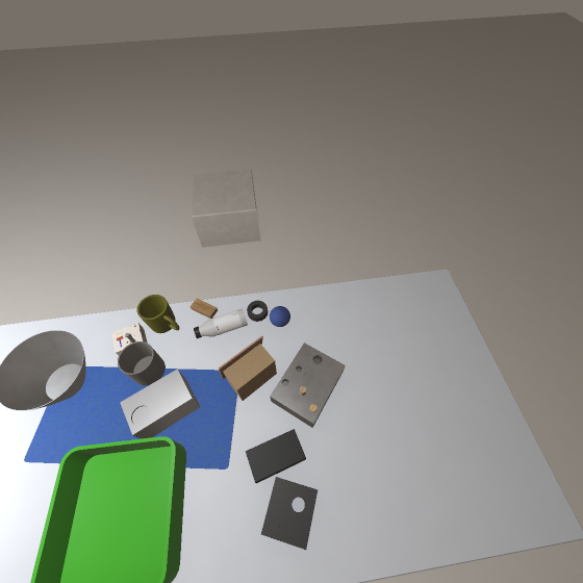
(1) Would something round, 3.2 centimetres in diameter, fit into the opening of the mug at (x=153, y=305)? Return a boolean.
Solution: true
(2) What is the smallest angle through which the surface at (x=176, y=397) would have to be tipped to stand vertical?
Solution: 90 deg
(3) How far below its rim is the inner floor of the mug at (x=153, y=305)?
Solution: 8.2 centimetres
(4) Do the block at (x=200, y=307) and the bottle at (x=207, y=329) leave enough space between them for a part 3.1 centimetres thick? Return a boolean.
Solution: false
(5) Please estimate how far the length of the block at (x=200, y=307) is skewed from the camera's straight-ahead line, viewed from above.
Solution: 62 deg
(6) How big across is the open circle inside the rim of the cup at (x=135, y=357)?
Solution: 7.5 centimetres
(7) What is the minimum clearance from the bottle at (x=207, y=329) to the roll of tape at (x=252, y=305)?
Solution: 1.0 centimetres
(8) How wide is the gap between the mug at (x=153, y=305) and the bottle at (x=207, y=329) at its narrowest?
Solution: 3.5 centimetres
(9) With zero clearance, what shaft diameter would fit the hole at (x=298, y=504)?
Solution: 2.6 centimetres
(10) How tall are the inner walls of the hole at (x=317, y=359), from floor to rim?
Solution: 2.1 centimetres
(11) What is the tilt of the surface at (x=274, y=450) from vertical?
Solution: 90 deg
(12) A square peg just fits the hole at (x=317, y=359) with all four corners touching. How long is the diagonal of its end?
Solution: 2.3 centimetres
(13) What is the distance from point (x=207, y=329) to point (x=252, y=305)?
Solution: 13.9 centimetres
